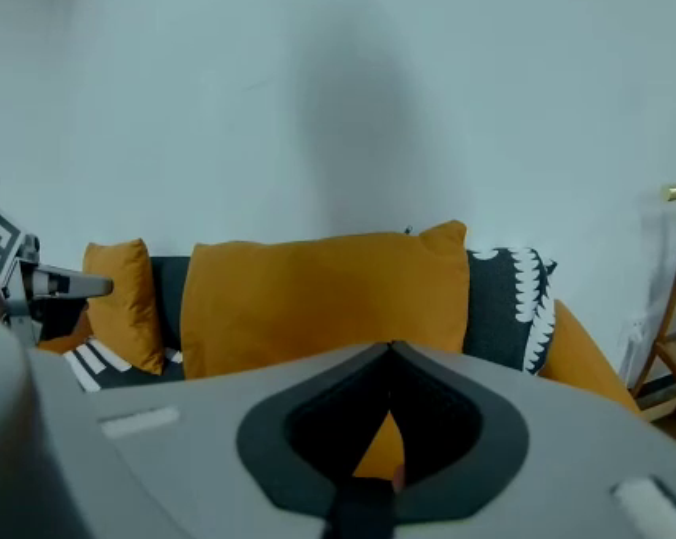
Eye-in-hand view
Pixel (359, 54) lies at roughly 12.3 inches from the camera.
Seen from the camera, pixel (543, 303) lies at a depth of 12.0 inches.
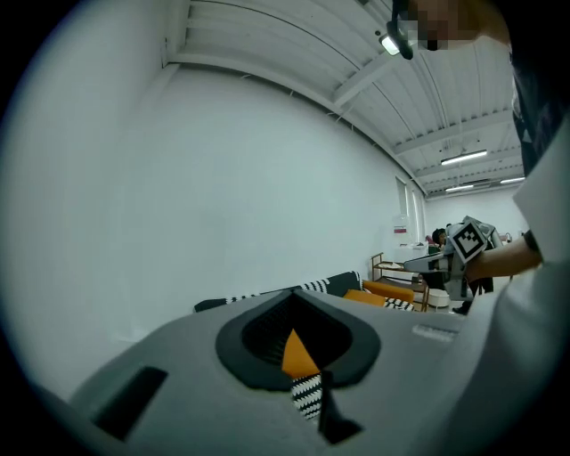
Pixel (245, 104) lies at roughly 37.5 inches from the camera.
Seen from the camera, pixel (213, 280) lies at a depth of 31.2 inches.
